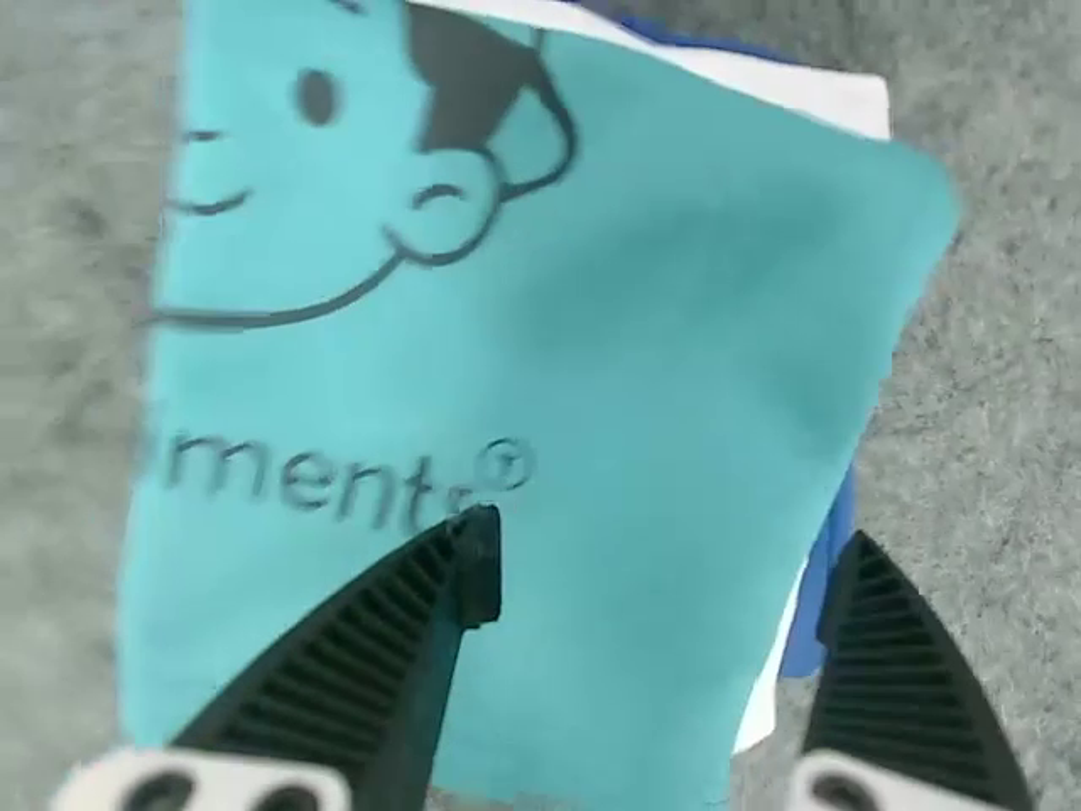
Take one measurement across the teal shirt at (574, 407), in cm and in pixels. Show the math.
Actual span ~ 14.5 cm
Endpoints: (147, 359), (857, 440)
Span in pixels = sqrt((857 - 147)**2 + (440 - 359)**2) = 715 px
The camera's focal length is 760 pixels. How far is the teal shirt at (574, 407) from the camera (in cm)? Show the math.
Distance from the camera = focal length * actual span / span in pixels = 760 * 14.5 / 715 = 15.4 cm
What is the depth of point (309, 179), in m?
0.159
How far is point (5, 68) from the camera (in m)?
0.196
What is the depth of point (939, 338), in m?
0.216
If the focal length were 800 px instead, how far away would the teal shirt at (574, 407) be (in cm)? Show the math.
Distance from the camera = focal length * actual span / span in pixels = 800 * 14.5 / 715 = 16.2 cm
